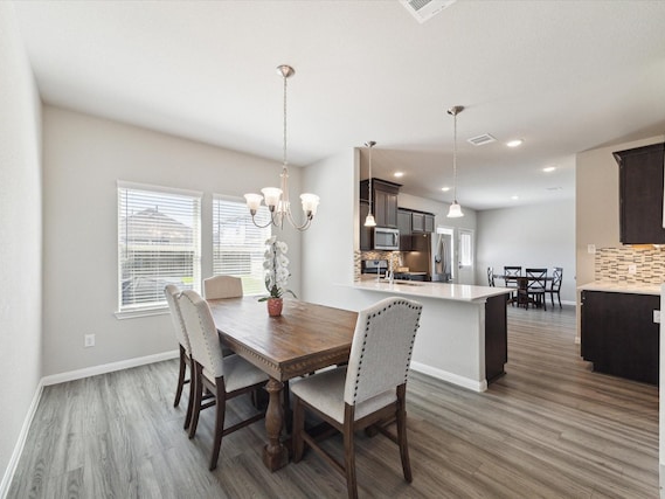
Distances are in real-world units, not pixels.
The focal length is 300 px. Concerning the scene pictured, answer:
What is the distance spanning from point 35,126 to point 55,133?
0.49 metres

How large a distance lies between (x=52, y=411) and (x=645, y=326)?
5425 mm

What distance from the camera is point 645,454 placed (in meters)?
1.93

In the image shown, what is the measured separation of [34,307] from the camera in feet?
8.19

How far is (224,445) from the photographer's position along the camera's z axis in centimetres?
200

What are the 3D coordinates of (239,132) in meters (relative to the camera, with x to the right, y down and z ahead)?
(-1.13, -1.42, 3.58)

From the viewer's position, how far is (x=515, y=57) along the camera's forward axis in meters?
2.20

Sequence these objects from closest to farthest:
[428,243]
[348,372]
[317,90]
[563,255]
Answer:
[348,372] → [317,90] → [428,243] → [563,255]

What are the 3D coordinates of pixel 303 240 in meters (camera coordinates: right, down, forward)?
(-0.49, -0.15, 4.92)

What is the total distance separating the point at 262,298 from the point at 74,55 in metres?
2.32

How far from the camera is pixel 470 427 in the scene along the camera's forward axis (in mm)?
2237

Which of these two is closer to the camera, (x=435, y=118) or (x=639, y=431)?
(x=639, y=431)

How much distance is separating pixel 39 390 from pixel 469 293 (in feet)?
13.5

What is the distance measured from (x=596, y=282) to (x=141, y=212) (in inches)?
228

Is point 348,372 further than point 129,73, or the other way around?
point 129,73

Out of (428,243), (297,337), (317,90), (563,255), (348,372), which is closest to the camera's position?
(348,372)

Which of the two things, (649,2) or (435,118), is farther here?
(435,118)

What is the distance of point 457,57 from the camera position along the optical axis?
222 cm

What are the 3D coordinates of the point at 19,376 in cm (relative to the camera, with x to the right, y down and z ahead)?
(-211, 86, 198)

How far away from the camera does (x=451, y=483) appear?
1.69 metres

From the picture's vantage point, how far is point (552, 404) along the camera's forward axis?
258cm

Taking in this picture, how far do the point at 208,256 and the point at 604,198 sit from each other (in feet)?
17.8

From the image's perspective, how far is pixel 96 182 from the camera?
317 cm
